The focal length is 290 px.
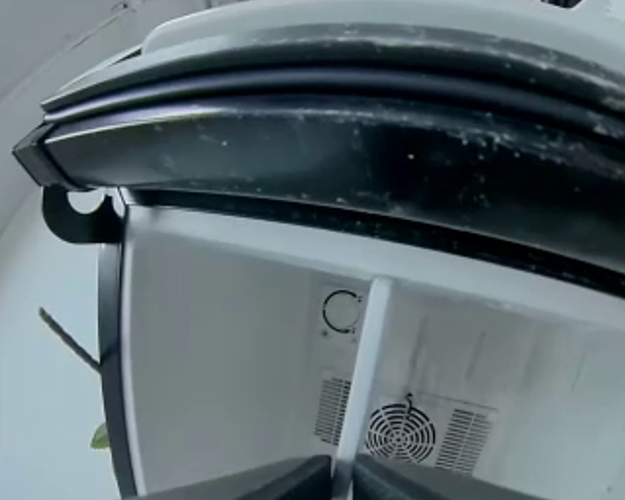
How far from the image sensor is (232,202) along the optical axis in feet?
0.343

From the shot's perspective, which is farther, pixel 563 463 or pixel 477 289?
pixel 563 463

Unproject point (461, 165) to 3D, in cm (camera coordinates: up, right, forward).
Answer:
(1.5, 2.5, 4.8)

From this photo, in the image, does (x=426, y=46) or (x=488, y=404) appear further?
(x=488, y=404)

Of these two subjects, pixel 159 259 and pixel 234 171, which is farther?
pixel 159 259

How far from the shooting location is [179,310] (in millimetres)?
157

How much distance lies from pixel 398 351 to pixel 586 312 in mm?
226

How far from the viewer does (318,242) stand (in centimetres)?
9.4

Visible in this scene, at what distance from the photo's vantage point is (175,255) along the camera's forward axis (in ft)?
0.502

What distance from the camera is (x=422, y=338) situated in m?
0.268

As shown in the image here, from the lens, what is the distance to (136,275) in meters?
0.132

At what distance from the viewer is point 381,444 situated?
0.265 m

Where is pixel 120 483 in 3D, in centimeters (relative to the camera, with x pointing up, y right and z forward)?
(-14.1, -13.0, 13.7)

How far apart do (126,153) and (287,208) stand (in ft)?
0.165

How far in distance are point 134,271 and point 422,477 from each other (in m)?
0.145

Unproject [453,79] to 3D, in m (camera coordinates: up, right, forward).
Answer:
(0.031, 0.024, 0.047)

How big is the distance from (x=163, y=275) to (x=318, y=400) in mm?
236

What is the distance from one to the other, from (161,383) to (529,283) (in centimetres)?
17.7

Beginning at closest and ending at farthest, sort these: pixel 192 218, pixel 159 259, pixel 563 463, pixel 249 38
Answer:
pixel 249 38 < pixel 192 218 < pixel 159 259 < pixel 563 463

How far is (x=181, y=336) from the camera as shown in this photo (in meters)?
0.158

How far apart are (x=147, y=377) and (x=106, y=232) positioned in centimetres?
7.6

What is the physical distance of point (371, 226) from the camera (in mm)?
88

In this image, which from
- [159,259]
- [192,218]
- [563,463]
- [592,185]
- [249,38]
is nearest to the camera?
[592,185]
